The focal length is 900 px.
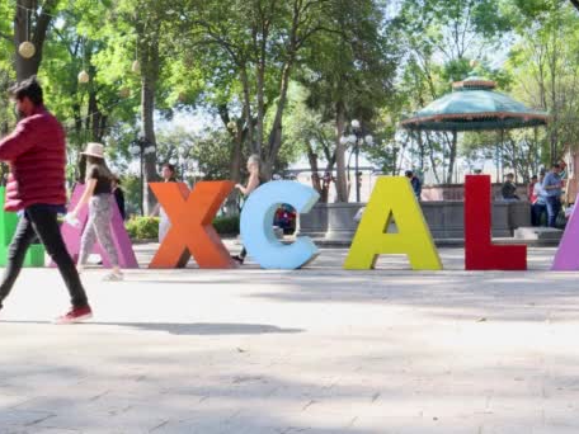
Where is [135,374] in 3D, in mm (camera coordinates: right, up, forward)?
(-801, -820, 4649)

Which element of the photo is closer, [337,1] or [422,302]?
[422,302]

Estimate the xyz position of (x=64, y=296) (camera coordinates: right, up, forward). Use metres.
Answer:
(-2.24, -0.79, 8.91)

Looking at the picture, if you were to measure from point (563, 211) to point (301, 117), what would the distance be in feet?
114

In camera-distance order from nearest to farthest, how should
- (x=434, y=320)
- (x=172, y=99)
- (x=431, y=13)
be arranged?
1. (x=434, y=320)
2. (x=172, y=99)
3. (x=431, y=13)

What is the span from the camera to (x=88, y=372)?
4724 millimetres

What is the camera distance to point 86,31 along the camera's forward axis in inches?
1004

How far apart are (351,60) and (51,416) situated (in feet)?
70.3

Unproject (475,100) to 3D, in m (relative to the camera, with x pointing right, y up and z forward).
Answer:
(4.95, 3.09, 23.93)

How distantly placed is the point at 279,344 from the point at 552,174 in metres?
15.2

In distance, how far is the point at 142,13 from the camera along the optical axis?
76.4 ft

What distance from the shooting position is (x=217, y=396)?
4114 millimetres

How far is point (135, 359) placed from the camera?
5.11 metres

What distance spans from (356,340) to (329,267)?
24.3ft

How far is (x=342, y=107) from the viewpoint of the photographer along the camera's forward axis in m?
39.4

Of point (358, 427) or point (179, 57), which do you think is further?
point (179, 57)

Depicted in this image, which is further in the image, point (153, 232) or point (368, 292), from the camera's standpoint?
point (153, 232)

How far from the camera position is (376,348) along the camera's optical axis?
546 centimetres

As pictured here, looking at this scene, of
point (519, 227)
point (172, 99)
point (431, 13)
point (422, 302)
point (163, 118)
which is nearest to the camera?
point (422, 302)

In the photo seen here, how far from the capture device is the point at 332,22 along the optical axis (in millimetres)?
24028

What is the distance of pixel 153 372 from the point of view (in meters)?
4.72

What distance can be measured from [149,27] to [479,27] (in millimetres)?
20521

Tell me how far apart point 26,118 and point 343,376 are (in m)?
3.41
